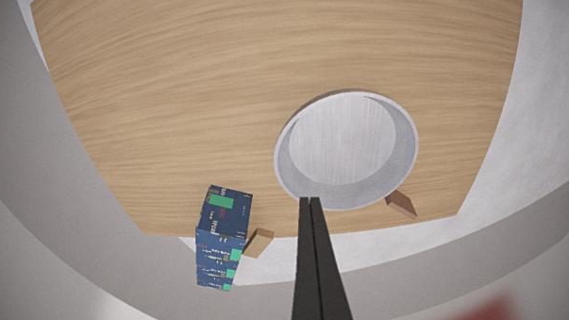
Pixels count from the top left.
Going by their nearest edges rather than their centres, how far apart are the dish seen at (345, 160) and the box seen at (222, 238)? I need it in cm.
5
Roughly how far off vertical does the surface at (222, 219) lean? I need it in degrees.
0
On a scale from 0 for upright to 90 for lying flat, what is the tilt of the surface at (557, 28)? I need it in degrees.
90
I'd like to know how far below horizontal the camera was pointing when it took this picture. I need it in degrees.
51
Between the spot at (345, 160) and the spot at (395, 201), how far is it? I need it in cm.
7
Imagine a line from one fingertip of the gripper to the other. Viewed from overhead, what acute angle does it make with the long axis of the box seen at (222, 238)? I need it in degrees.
74
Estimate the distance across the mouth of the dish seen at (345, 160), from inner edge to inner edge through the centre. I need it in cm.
12
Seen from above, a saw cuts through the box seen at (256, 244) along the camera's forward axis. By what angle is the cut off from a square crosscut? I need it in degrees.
65
